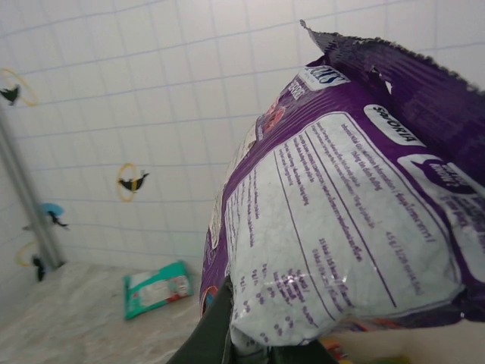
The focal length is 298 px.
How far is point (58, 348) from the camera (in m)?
0.570
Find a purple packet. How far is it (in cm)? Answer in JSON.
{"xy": [342, 205], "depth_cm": 6.7}
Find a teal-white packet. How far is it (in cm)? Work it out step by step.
Location: (157, 287)
Opposite edges: (124, 298), (190, 280)
Apparent span = sqrt((190 - 124)^2 + (298 - 280)^2) = 68 px
True span: about 14.5 cm
Depth = focal length * true span / apparent span = 298 * 14.5 / 68 = 63.5 cm
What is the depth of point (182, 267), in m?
0.718
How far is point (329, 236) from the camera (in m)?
0.065
